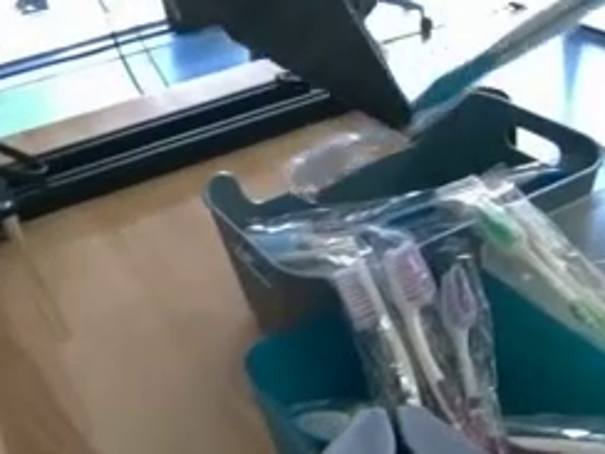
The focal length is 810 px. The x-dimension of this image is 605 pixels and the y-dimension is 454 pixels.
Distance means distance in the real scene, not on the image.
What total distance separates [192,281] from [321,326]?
0.596 ft

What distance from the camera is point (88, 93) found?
10.867 ft

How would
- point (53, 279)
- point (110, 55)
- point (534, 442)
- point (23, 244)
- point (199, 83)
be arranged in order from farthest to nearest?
point (110, 55), point (199, 83), point (23, 244), point (53, 279), point (534, 442)

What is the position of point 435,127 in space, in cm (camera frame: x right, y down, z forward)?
(8.7, -6.4, 53.3)

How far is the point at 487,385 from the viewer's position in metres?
0.333

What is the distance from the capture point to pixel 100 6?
3739 mm

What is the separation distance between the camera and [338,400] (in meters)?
0.370

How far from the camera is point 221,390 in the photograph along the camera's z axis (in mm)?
430

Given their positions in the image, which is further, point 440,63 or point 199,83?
point 199,83

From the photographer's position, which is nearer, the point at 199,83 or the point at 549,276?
the point at 549,276

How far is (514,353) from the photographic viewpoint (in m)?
0.352

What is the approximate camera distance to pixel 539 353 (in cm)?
34.4

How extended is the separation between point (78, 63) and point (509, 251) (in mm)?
3547

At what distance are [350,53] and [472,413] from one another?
0.164 meters

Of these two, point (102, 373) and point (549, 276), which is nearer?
point (549, 276)

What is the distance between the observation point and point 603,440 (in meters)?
0.290

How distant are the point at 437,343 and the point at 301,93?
44.5 cm

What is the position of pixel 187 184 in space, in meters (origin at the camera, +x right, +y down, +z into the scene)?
(-0.091, -0.032, 0.647)

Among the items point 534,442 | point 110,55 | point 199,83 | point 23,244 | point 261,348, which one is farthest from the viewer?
point 110,55

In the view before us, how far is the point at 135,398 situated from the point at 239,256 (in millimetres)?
96

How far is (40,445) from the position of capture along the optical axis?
1.347 feet

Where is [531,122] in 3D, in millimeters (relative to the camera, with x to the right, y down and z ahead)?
(139, -62, 489)

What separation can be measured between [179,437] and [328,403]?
0.278 ft
